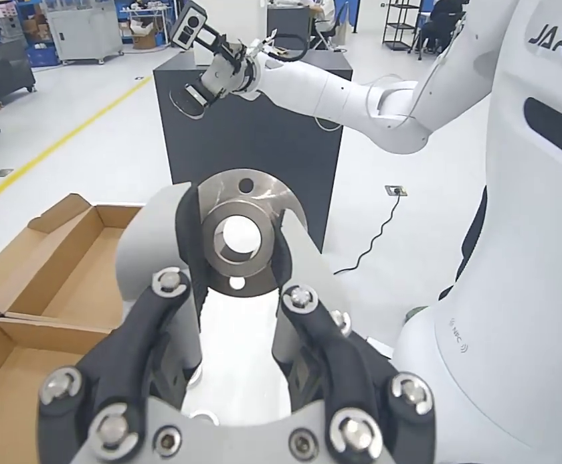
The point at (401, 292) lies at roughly 1555 mm from the camera.
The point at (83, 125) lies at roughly 2991 mm from the camera.
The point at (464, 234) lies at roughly 1921 mm from the camera.
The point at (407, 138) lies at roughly 610 mm from the camera.
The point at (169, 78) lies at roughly 1140 mm from the camera.
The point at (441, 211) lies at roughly 2081 mm from the camera.
